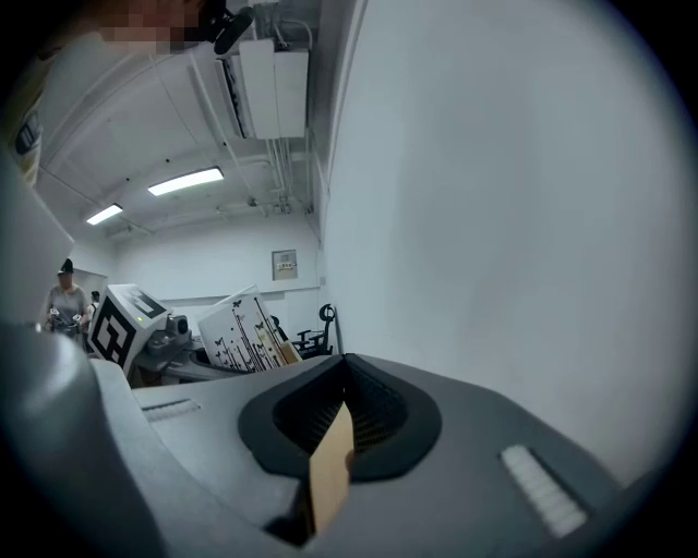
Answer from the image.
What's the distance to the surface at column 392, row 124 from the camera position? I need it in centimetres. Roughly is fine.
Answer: About 29 centimetres.
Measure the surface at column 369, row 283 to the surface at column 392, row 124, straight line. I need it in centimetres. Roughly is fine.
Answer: About 49 centimetres.
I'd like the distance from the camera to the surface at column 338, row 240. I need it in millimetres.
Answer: About 1167 millimetres.
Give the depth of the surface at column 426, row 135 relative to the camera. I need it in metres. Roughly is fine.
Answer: About 0.20 metres.
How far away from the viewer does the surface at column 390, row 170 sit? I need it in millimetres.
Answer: About 342 millimetres.
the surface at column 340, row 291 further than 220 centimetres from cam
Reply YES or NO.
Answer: NO.
